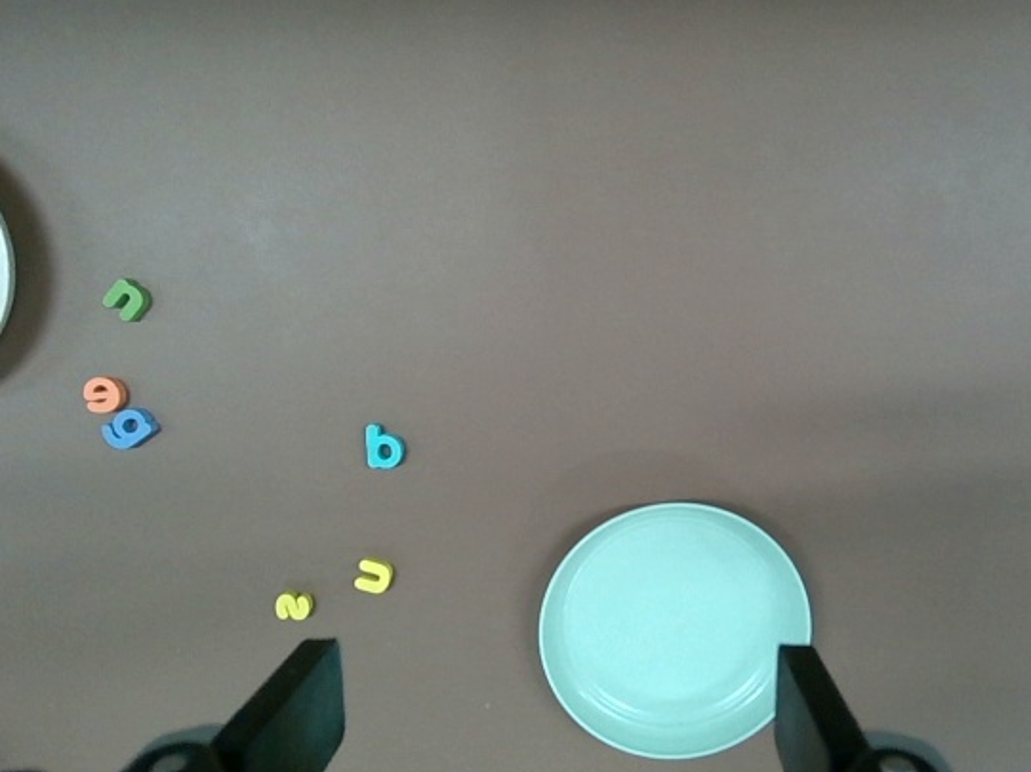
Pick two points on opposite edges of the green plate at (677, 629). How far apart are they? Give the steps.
Physical span ~ 20.0 cm
Edge pixels: (612, 746), (729, 512)
Apparent span = sqrt((729 - 612)**2 + (746 - 512)**2) = 262 px
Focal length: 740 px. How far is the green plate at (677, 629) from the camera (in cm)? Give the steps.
Depth = focal length * physical span / apparent span = 740 * 20.0 / 262 = 56.5 cm
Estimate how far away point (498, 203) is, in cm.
51.4
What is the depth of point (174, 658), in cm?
55.9
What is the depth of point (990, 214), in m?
0.521
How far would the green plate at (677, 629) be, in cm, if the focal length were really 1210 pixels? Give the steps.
Depth = focal length * physical span / apparent span = 1210 * 20.0 / 262 = 92.4 cm
